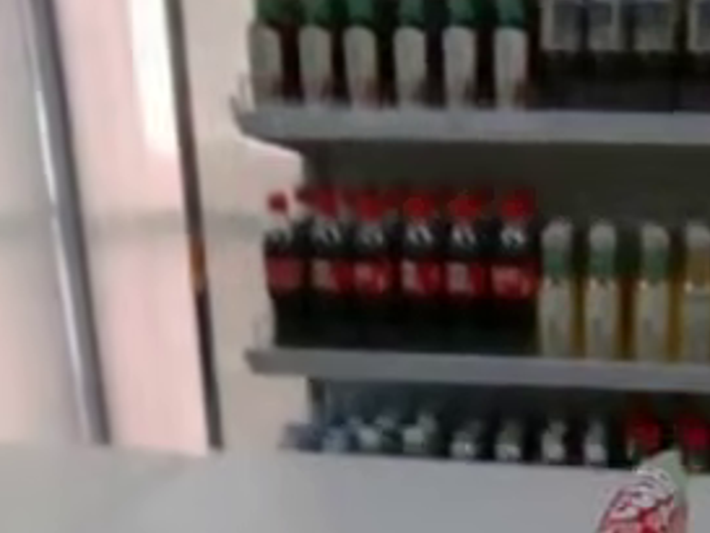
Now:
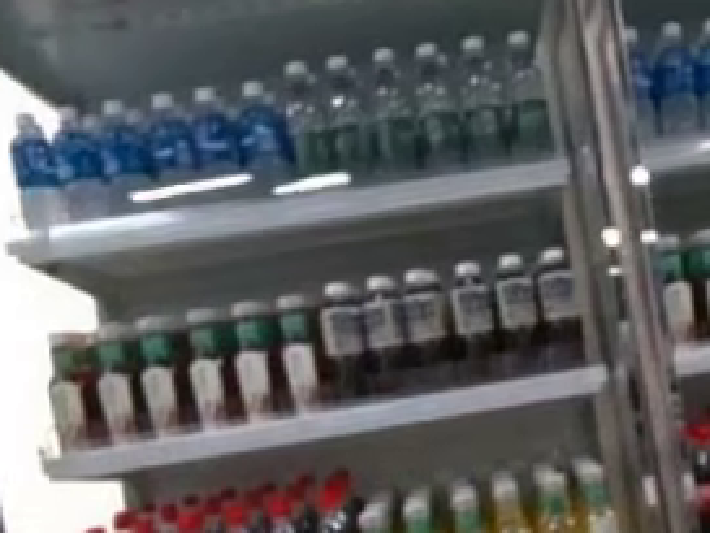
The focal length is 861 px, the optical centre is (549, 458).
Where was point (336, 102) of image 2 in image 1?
out of view
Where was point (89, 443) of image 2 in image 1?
[283, 100]
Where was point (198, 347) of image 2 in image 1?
[406, 12]
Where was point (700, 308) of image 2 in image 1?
out of view
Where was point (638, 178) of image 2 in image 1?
out of view
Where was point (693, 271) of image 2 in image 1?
out of view
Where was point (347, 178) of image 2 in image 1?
out of view
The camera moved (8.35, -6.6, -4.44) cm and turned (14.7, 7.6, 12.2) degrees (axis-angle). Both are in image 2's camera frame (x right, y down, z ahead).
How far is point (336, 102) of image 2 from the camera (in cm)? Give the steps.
Same point in image 1: out of view, so can't triangulate
Depth by eye ≈ 135.5 cm
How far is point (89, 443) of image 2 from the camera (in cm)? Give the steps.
Same point in image 1: (283, 100)
Lens distortion: small
With the camera's turn undone = (283, 100) rotated by (-14.7, -7.6, -12.2) degrees = (126, 399)
Disparity in y = 399 − 443 = -44 px
Pixels from centre = 399 − 458 = -59 px
Depth = (focal length × move down − pixels from centre × move ahead) / disparity = (861 × (-6.6) − (-59) × (-4.44)) / (-44) = (-5682.6 − 261.96) / (-44) = -5944.56 / (-44) = 135.1 cm
